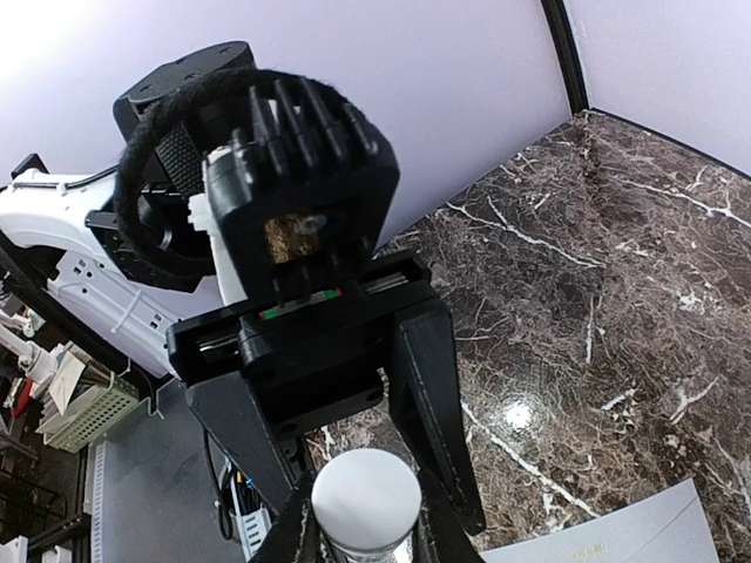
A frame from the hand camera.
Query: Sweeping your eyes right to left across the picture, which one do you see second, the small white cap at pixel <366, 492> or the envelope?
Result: the small white cap
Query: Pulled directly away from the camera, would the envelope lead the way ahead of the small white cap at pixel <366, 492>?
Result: yes
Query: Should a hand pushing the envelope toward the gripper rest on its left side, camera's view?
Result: no
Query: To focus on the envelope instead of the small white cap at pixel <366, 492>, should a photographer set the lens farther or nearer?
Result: farther
